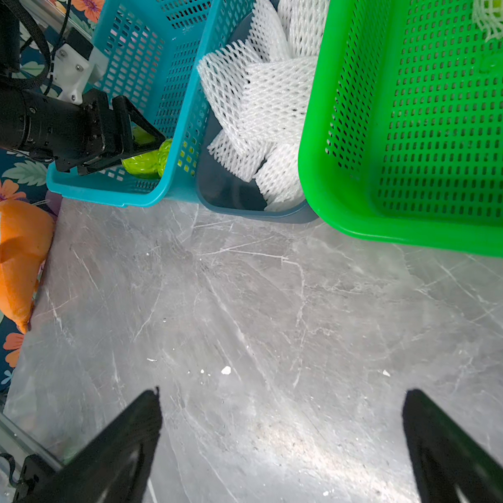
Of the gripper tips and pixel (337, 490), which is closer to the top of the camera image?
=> The gripper tips are closer to the top edge than pixel (337, 490).
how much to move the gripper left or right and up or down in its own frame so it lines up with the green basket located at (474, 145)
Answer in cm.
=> Shift 18.0 centimetres right and 4.9 centimetres up.
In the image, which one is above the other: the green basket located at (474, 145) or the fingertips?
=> The green basket located at (474, 145) appears above the fingertips in the image.
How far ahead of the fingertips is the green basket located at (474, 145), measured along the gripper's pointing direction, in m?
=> About 0.206 metres along the axis.
